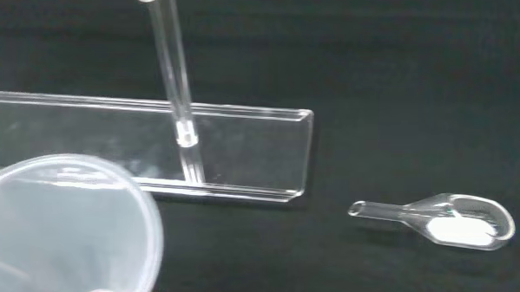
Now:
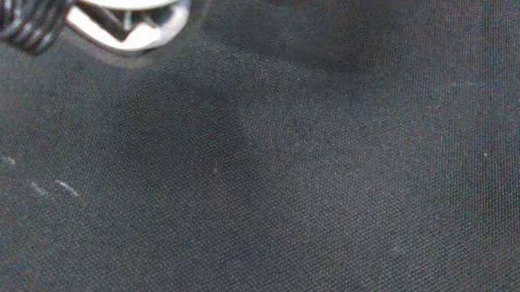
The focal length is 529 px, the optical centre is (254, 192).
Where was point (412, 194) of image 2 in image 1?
out of view
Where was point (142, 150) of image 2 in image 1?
out of view
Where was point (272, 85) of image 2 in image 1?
[486, 283]
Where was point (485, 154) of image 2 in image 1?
out of view
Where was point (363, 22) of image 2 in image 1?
[516, 253]
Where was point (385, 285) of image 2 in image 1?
out of view
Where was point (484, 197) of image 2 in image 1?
out of view
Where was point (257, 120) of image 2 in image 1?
out of view
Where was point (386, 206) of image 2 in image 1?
out of view
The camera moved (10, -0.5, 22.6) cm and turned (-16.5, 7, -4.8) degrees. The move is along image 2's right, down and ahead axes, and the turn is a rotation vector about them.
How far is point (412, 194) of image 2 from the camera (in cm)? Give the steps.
Same point in image 1: out of view, so can't triangulate
Depth ≈ 12.8 cm
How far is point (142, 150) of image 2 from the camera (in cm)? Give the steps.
Same point in image 1: out of view, so can't triangulate
Depth ≈ 12.7 cm
